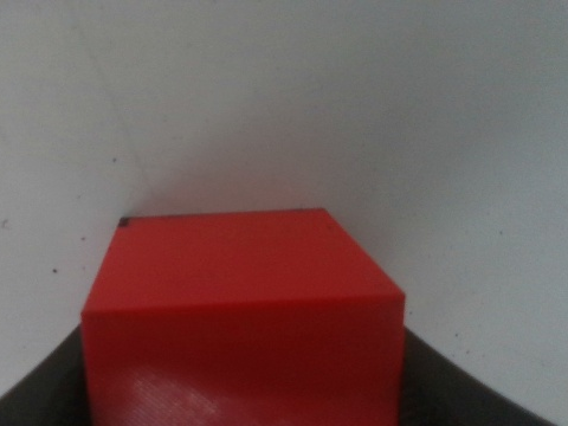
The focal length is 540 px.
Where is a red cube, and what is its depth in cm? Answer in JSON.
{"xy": [244, 309], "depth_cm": 8.5}
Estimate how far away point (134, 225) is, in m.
0.12
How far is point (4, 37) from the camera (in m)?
0.12
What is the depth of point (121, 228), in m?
0.12
